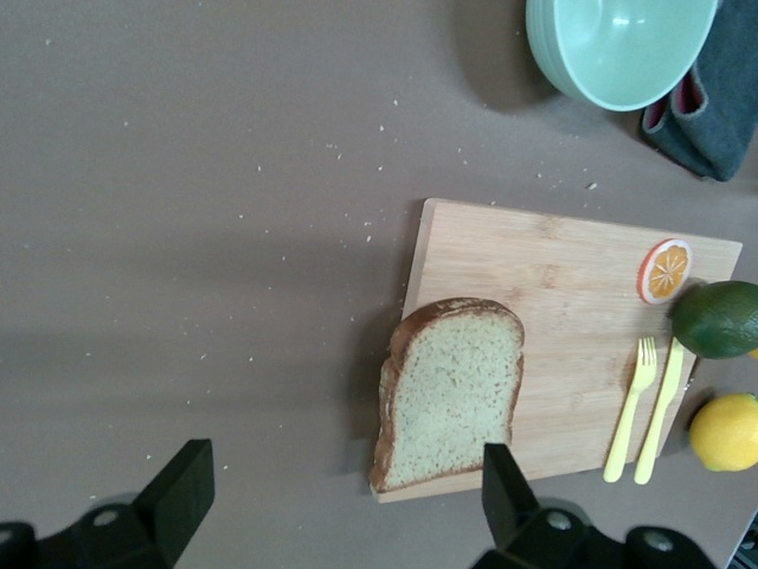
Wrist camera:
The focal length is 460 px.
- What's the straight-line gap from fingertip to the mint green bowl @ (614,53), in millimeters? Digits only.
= 295
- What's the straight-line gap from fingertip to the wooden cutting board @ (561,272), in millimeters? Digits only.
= 246
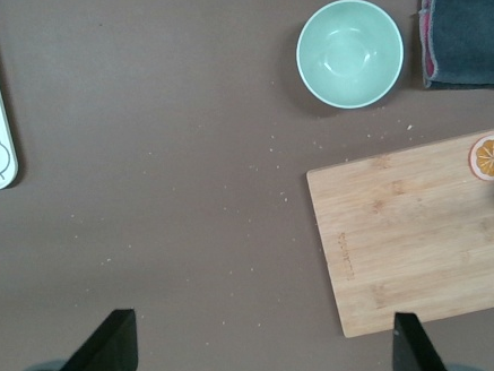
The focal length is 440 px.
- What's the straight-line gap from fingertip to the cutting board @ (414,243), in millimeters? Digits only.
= 439
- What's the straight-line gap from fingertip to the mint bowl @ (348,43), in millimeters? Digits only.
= 420
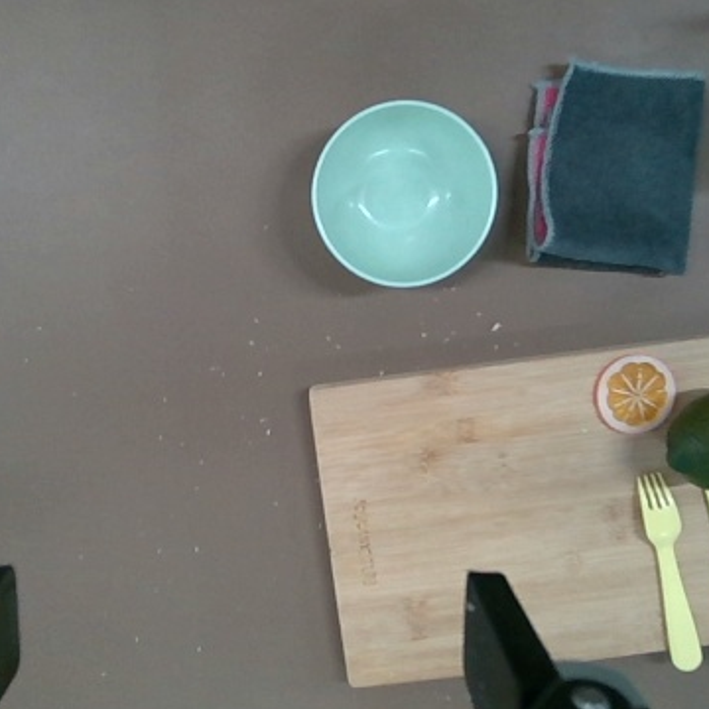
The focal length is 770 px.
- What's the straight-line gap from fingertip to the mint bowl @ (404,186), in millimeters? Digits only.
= 403
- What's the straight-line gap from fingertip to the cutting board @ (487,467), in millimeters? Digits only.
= 422
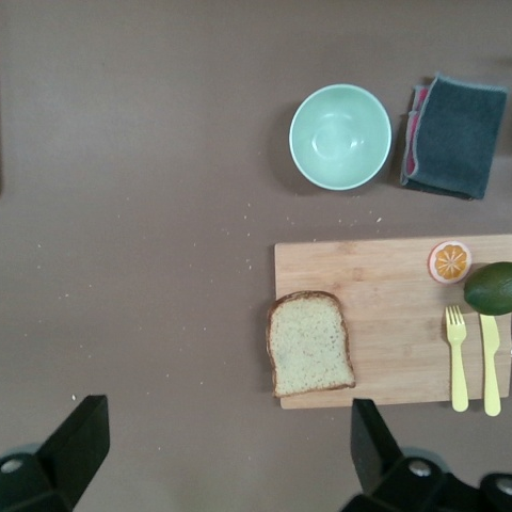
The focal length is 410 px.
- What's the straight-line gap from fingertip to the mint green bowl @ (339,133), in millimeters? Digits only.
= 428
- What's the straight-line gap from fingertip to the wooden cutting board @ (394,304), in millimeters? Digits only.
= 440
